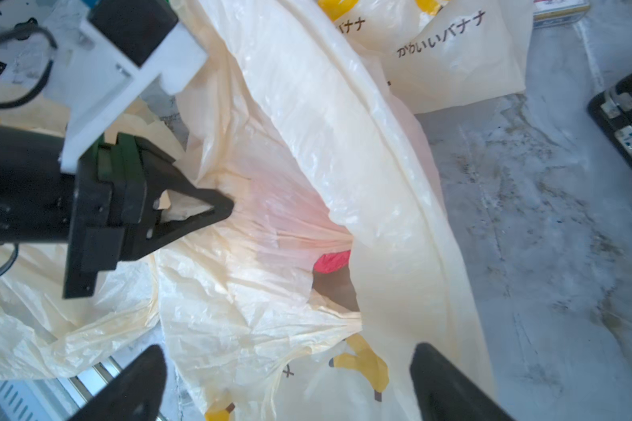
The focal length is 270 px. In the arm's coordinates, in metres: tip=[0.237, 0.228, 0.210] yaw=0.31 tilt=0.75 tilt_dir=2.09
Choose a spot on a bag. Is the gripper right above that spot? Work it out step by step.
Bag: pixel (300, 142)
Going straight down, the gripper lands at: (320, 318)
Offset right in the image: about 0.000 m
Offset up in the image: about 0.087 m
Image right, in the arm's axes = (cos(yaw), sin(yaw)) = (cos(0.31), sin(0.31)) = (0.952, 0.305)
Image up, in the arm's axes = (-sin(yaw), cos(yaw)) = (-0.305, 0.952)
Move = offset right * image right + offset up * image up = 0.000 * (0.952, 0.305) + 0.087 * (-0.305, 0.952) = (-0.027, 0.083) m
Goal = tip + move = (0.237, 0.228) + (-0.027, 0.083) = (0.210, 0.311) m
Length of the move = sqrt((-0.027)^2 + 0.083^2) = 0.087 m
Lined up (within 0.02 m)? 0.087 >= 0.02, so no
